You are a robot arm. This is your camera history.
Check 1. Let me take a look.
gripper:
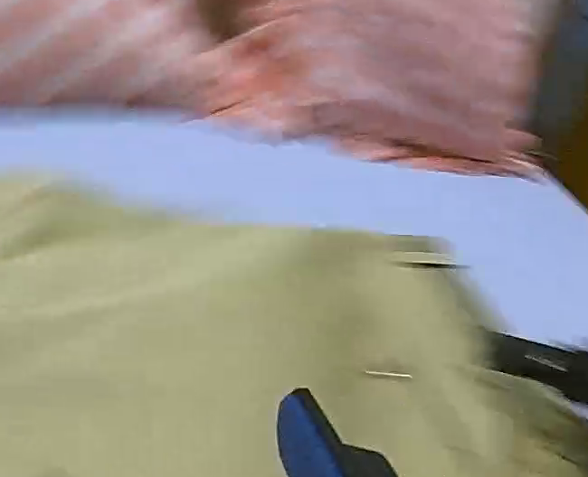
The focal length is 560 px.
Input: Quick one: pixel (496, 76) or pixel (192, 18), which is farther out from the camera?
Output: Pixel (496, 76)
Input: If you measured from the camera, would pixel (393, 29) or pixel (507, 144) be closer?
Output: Pixel (393, 29)
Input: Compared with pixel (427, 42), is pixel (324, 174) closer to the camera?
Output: Yes
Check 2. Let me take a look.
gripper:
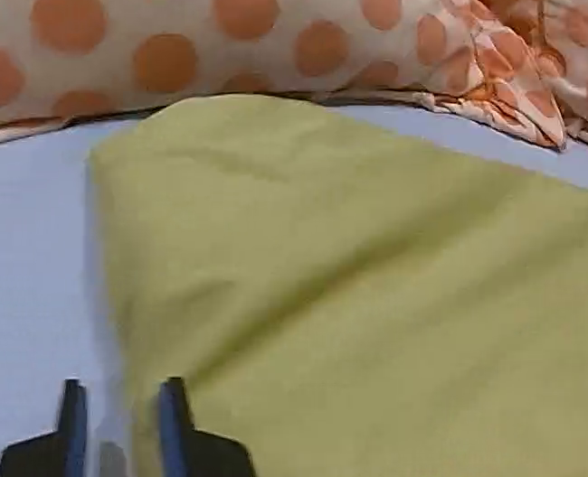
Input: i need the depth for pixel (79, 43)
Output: 194 millimetres
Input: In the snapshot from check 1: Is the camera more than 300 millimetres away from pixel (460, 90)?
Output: Yes
